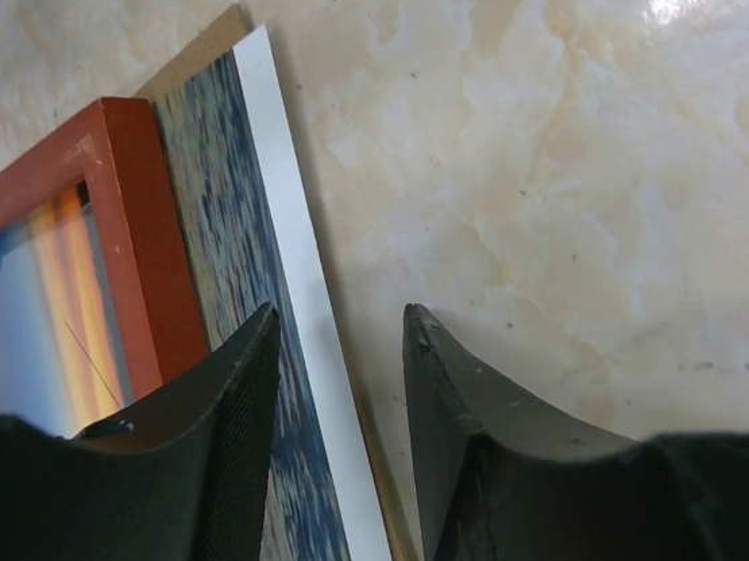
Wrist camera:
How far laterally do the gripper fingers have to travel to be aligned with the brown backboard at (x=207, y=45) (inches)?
Roughly 1.8 in to the left for the brown backboard at (x=207, y=45).
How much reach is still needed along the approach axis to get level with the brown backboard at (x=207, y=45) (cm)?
The brown backboard at (x=207, y=45) is 9.4 cm ahead.
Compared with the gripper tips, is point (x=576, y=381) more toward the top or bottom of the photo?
Point (x=576, y=381) is closer to the bottom edge than the gripper tips.
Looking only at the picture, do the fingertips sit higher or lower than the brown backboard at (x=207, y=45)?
The fingertips are lower in the picture.
